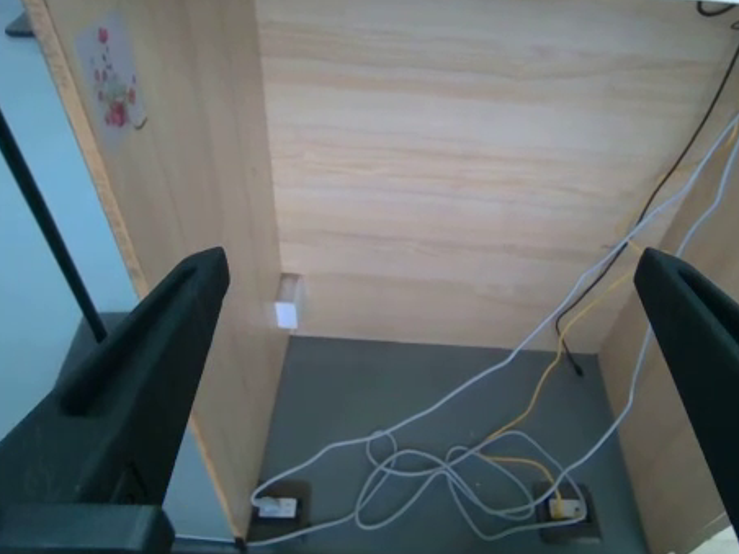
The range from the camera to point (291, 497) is 1008 millimeters.
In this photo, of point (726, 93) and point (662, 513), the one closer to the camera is point (726, 93).
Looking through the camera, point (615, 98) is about 820 millimeters away.
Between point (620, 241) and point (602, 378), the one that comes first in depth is point (620, 241).
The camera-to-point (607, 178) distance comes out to 915 millimeters.
